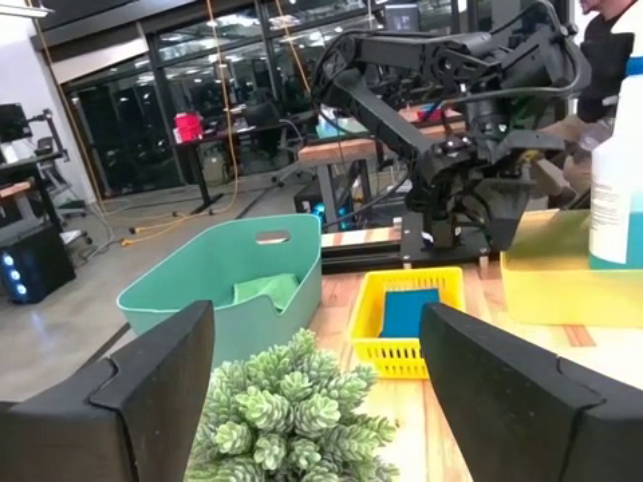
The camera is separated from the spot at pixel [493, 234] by 51.4cm.
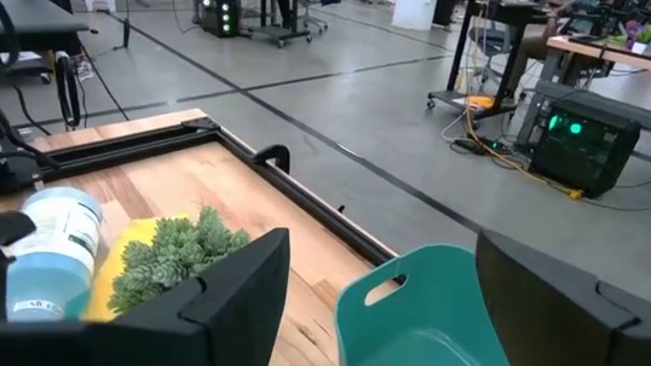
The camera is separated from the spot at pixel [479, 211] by 223.4cm.
